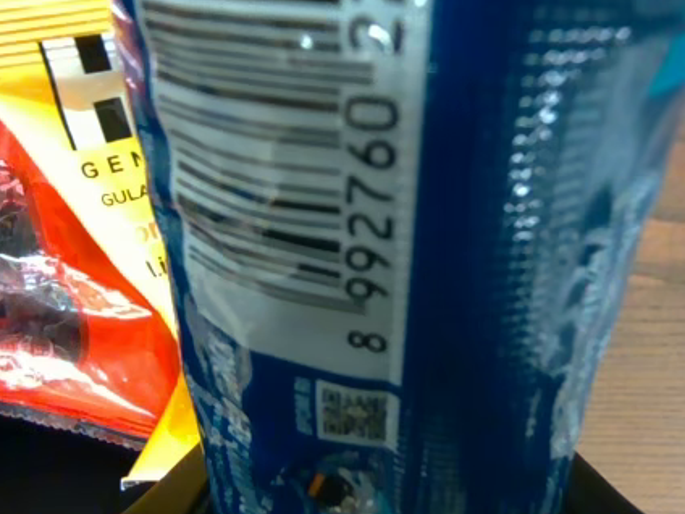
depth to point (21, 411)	164 mm.
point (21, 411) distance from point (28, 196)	78 mm.
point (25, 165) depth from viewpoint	119 mm.
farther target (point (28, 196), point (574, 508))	Point (28, 196).
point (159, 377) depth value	146 mm.
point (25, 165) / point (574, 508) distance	124 mm.
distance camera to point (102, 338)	142 mm.
